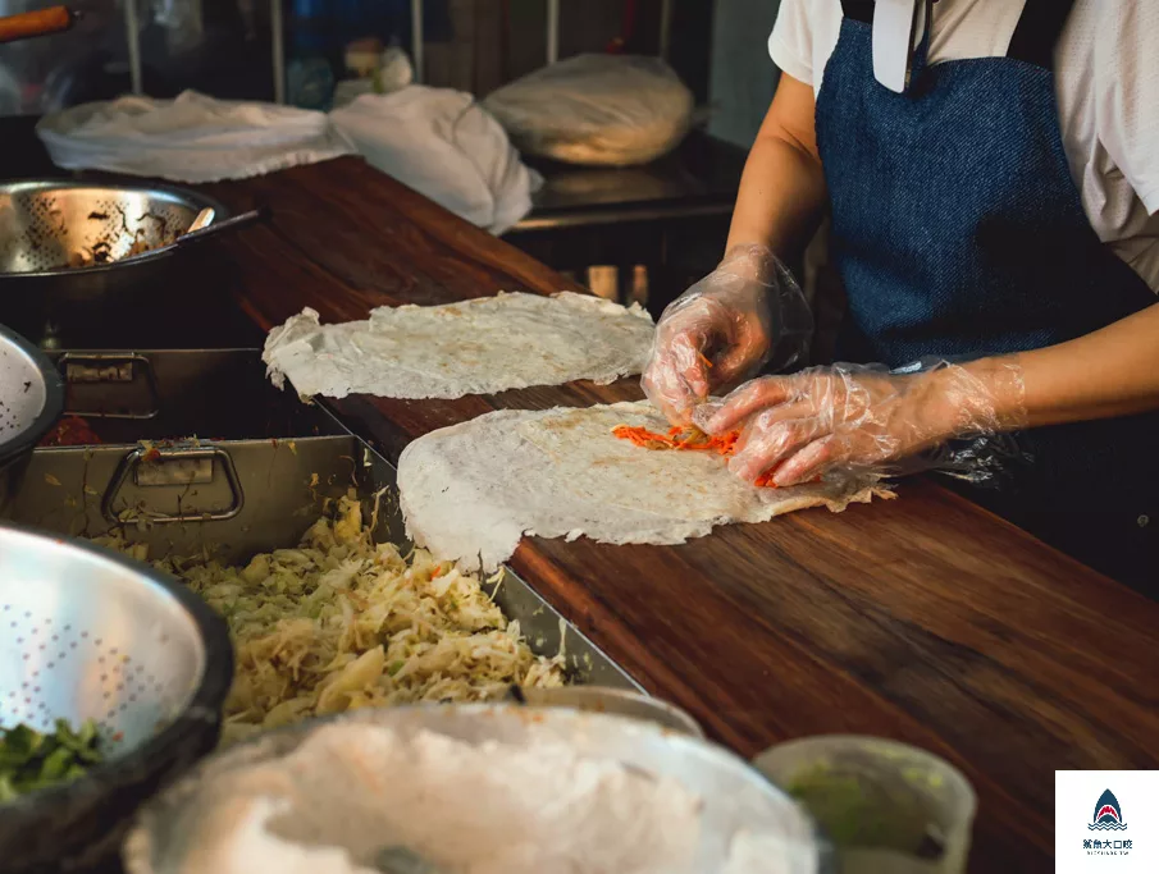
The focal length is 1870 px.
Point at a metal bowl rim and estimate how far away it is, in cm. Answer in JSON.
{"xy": [461, 708], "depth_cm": 90.8}
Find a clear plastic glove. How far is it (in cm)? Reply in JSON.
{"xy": [866, 419], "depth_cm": 122.4}
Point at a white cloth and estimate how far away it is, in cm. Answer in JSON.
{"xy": [190, 137], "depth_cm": 206.2}
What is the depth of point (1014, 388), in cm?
122.1
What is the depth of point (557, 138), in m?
2.268
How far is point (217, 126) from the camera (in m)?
2.105
